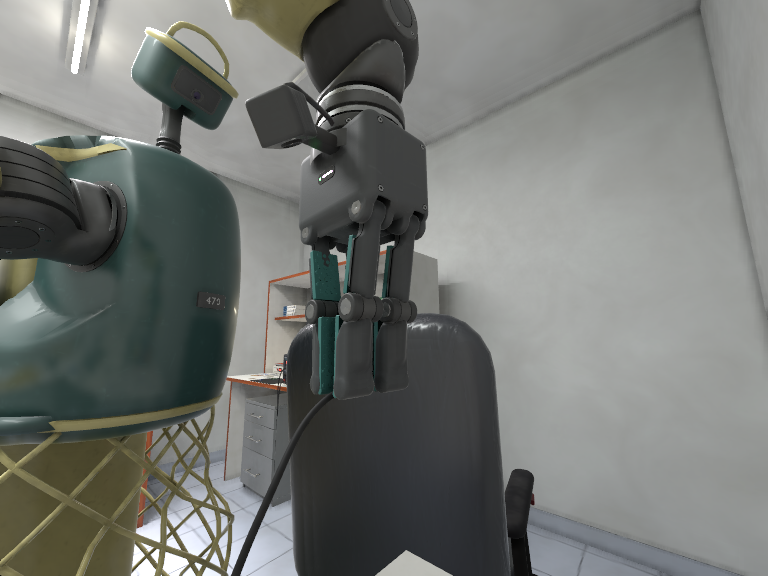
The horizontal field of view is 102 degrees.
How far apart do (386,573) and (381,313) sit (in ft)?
1.171

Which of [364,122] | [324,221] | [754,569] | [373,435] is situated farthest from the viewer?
[754,569]

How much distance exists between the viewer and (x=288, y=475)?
2.025 metres

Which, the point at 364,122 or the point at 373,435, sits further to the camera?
the point at 373,435

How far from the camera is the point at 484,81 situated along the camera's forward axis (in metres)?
1.931

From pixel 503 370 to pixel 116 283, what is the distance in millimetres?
1930

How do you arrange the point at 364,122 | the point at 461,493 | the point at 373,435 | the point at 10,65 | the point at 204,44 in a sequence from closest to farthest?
the point at 364,122, the point at 461,493, the point at 373,435, the point at 204,44, the point at 10,65

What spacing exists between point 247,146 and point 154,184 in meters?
2.384

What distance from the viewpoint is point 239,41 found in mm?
1661

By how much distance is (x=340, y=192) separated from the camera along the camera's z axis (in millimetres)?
183

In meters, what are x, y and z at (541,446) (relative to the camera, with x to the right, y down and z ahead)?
(0.885, 0.890, 1.741)

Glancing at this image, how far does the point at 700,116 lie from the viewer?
1.467 metres

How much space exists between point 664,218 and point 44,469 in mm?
2277

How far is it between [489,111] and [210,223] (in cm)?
223.0

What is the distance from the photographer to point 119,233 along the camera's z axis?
482 mm

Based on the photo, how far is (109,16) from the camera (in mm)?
1529

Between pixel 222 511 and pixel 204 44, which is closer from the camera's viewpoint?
pixel 222 511

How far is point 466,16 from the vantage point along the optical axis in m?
1.543

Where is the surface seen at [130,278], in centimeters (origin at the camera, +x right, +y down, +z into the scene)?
(-38.7, -1.5, 47.4)

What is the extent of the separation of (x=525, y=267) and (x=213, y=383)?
181.7 centimetres

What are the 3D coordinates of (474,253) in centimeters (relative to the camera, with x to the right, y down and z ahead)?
(63.0, -24.0, 215.7)

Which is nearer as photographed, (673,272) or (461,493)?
(461,493)

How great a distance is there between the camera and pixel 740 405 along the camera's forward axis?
1.279 m
